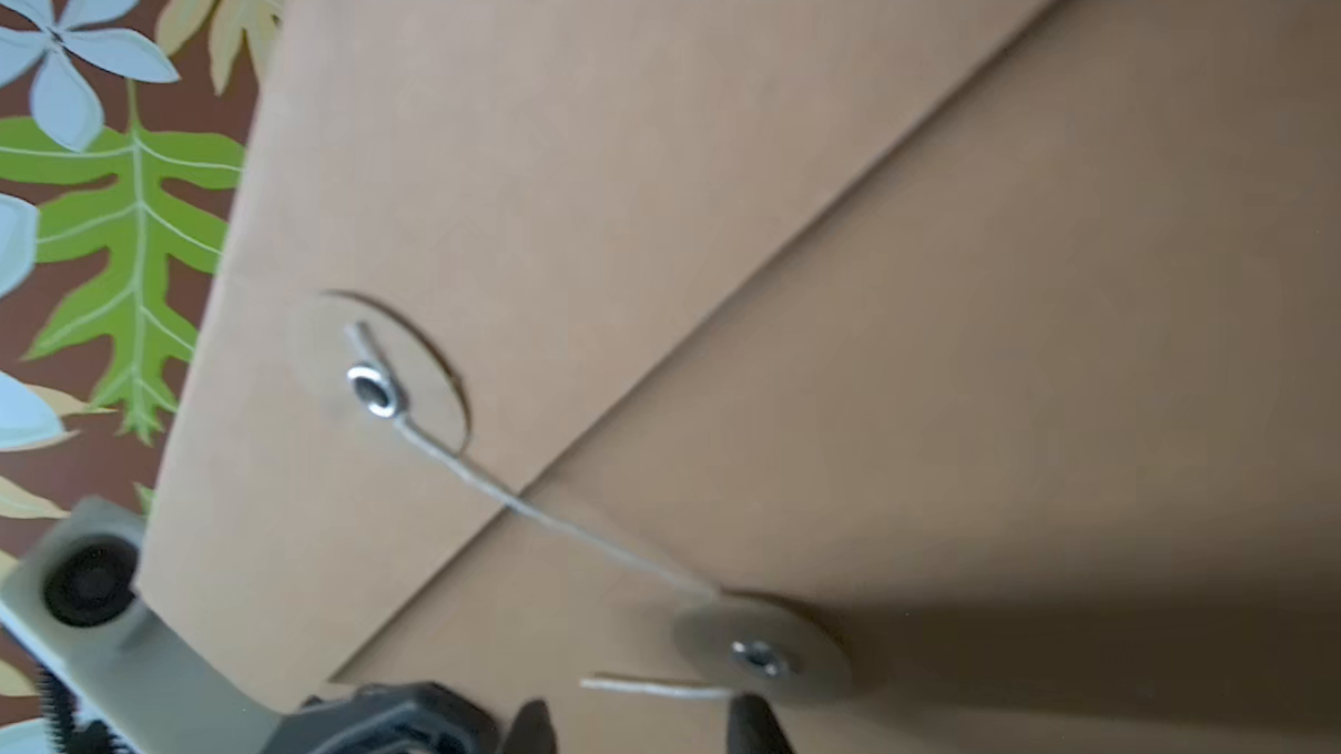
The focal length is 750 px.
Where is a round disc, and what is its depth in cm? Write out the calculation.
Pixel: (753, 644)
Opposite edges: (674, 621), (851, 675)
Apparent size = √((851 − 674)² + (675 − 621)²) = 185 px
Physical size ≈ 2.2 cm
Distance = focal length × physical size ÷ apparent size = 750 × 2.2 ÷ 185 = 8.9 cm
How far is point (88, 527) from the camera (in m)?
0.194
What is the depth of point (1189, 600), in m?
0.067
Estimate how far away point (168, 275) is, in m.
0.571
